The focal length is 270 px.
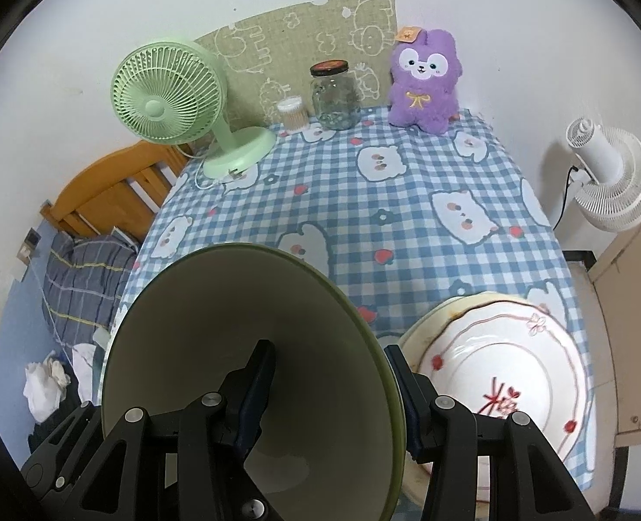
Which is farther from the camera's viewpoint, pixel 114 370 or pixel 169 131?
pixel 169 131

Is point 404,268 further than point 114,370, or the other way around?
point 404,268

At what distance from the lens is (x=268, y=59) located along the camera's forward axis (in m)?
0.44

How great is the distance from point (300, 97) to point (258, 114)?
0.12 metres

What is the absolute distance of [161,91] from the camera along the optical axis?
28.8 cm

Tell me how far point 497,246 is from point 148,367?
0.36 m

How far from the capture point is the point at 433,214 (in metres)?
0.33

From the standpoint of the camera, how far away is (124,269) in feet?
2.54

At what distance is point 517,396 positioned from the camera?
16.9cm

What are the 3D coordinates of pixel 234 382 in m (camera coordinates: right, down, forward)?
(-0.031, 0.042, 0.085)

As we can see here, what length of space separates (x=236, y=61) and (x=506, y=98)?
2.004 feet

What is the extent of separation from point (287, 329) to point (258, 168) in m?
0.44

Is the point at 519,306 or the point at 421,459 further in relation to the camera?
the point at 519,306

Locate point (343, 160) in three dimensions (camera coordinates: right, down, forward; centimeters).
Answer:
(3.8, -17.3, 43.9)

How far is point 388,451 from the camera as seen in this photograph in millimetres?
58

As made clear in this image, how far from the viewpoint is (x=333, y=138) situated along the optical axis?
48.2 cm

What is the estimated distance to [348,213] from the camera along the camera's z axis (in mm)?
365

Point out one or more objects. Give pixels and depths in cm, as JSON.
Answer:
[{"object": "green bowl", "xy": [225, 332], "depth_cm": 11.1}, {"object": "table", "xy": [416, 227], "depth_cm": 32.4}]
